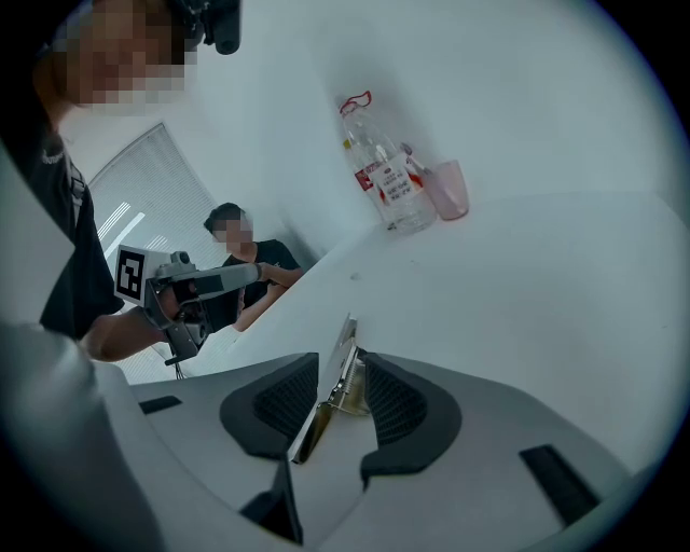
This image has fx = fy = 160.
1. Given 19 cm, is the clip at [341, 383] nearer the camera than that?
yes
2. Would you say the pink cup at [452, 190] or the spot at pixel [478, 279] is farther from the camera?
That would be the pink cup at [452, 190].
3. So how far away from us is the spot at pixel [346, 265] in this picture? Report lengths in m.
Looks like 0.398 m.
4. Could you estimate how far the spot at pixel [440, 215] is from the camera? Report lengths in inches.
Roughly 11.3 in.
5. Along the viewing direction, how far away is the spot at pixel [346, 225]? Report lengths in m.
The spot at pixel [346, 225] sits about 0.605 m away.
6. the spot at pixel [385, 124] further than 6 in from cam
yes
